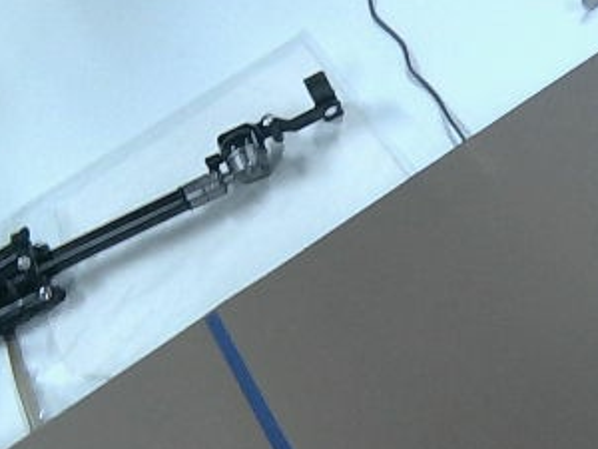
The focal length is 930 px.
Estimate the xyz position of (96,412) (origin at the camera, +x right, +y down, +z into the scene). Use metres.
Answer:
(-0.132, 0.124, 0.626)

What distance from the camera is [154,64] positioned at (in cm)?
97.1

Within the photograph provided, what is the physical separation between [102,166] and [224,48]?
165mm

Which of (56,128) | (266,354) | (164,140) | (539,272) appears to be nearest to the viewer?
(539,272)

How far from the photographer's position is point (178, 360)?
24.63 inches

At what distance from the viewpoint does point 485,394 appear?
1.748 ft

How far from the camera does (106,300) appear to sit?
2.701ft

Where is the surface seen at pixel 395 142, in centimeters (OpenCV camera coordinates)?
(8.4, -7.0, 80.7)

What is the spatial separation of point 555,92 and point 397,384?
0.779 ft

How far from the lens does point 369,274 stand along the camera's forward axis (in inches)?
24.05

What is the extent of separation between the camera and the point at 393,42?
34.48 inches

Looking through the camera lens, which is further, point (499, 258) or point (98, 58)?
point (98, 58)

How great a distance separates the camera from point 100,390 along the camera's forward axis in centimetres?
63.4

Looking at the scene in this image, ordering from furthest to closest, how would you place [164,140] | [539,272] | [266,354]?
1. [164,140]
2. [266,354]
3. [539,272]

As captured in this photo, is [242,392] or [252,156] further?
[252,156]

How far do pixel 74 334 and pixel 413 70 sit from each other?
0.375 metres

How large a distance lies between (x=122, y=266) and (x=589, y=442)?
473 millimetres

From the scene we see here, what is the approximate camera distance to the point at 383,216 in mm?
634

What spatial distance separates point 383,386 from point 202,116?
423 mm

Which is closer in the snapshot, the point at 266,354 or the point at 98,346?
the point at 266,354

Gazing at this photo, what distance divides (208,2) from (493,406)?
607 mm

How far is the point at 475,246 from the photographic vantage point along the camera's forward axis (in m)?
0.593

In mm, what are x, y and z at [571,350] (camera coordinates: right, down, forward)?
(160, 73, 529)
